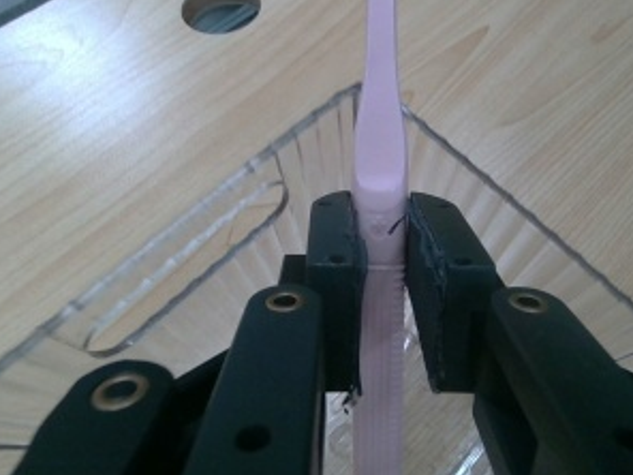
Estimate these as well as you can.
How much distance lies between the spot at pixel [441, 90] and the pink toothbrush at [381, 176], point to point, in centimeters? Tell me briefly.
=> Close to 17.7 cm.
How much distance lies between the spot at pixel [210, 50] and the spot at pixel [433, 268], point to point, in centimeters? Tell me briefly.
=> Close to 23.9 cm.
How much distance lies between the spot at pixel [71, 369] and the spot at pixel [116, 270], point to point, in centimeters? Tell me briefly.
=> Close to 4.5 cm.
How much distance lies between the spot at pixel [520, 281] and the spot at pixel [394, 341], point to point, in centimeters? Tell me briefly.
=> Close to 12.4 cm.
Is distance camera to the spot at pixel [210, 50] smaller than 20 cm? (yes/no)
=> No.
